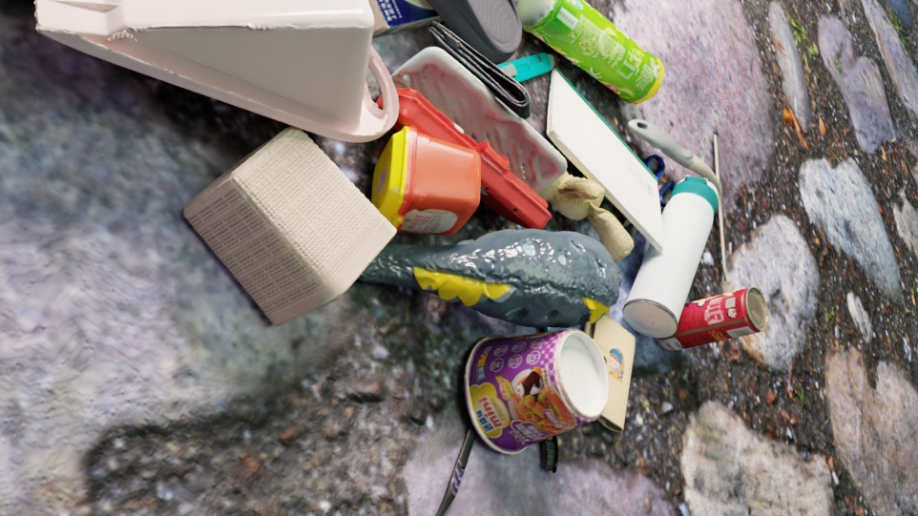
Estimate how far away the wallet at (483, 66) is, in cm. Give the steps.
Edges: (428, 29), (530, 108)
Physical span ≈ 12.7 cm
Span in pixels = √((530 − 428)² + (108 − 29)²) = 129 px
Focal length ≈ 880 px
Distance from the camera = focal length × physical span / span in pixels = 880 × 12.7 / 129 = 86.6 cm
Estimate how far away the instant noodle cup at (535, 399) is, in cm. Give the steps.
Edges: (464, 391), (608, 391)
Physical span ≈ 13.2 cm
Span in pixels = 608 − 464 = 144 px
Distance from the camera = focal length × physical span / span in pixels = 880 × 13.2 / 144 = 80.7 cm
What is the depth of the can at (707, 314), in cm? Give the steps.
Edges: (658, 340), (768, 314)
Physical span ≈ 13.6 cm
Span in pixels = √((768 − 658)² + (340 − 314)²) = 113 px
Distance from the camera = focal length × physical span / span in pixels = 880 × 13.6 / 113 = 105.9 cm
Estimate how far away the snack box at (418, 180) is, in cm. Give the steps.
Edges: (372, 182), (480, 182)
Physical span ≈ 9.3 cm
Span in pixels = 480 − 372 = 108 px
Distance from the camera = focal length × physical span / span in pixels = 880 × 9.3 / 108 = 75.8 cm
